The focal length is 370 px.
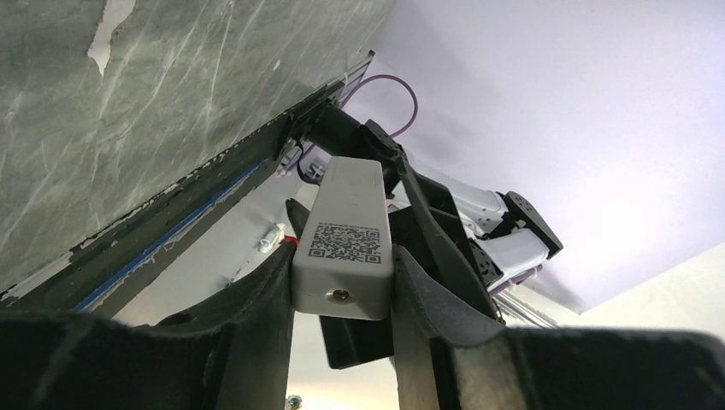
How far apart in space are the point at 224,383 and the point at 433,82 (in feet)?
2.42

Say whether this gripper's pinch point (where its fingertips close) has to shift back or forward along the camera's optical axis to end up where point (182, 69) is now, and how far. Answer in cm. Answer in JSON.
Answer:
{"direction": "forward", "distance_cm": 3.6}

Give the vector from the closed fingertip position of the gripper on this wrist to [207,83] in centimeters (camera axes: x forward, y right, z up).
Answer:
(6.5, -8.4, 9.0)

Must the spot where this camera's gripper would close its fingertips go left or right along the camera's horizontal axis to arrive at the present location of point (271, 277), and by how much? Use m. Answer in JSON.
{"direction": "left", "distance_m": 0.019}

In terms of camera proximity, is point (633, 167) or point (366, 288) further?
point (633, 167)

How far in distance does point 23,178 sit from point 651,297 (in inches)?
40.95

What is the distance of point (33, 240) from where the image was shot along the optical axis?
161mm

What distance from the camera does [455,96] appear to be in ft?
2.38

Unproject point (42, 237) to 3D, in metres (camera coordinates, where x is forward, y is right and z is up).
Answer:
(0.164, -0.144, -0.014)

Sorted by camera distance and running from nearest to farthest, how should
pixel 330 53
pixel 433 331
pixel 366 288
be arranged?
pixel 433 331 < pixel 366 288 < pixel 330 53

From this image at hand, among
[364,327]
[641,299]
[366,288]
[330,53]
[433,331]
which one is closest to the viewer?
[433,331]

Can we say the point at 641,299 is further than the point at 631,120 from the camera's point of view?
Yes

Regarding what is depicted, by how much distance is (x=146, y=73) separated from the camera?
0.533 ft

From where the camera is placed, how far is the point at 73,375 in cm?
3.5

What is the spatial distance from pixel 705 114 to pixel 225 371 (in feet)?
2.76

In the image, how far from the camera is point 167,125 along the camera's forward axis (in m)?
0.20

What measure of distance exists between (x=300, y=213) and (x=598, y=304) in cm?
89.5

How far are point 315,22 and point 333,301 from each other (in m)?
0.28

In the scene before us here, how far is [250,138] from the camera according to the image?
35.0cm

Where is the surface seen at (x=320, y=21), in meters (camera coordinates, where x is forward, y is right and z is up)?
(0.330, -0.037, 0.167)

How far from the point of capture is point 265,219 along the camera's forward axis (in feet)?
2.43

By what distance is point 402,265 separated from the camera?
0.377 ft

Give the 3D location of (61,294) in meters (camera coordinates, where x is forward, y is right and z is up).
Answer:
(0.206, -0.169, -0.049)

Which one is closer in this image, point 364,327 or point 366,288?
point 366,288

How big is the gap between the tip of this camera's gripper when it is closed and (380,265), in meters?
0.03

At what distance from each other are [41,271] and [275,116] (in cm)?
24.8

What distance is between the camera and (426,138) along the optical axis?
0.79m
